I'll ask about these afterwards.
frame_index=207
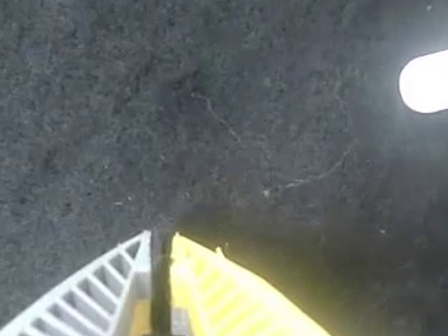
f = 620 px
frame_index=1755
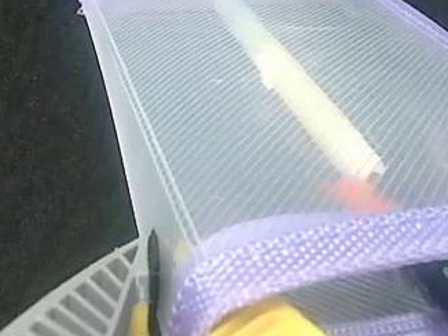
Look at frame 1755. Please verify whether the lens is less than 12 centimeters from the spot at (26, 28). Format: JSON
{"estimate": false}

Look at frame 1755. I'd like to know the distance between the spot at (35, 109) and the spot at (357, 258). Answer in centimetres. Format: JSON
{"estimate_cm": 20.1}

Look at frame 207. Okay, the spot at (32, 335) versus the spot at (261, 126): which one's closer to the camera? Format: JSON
{"estimate": "spot at (32, 335)"}

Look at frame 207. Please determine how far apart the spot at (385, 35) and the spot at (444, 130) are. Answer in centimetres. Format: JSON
{"estimate_cm": 2.5}

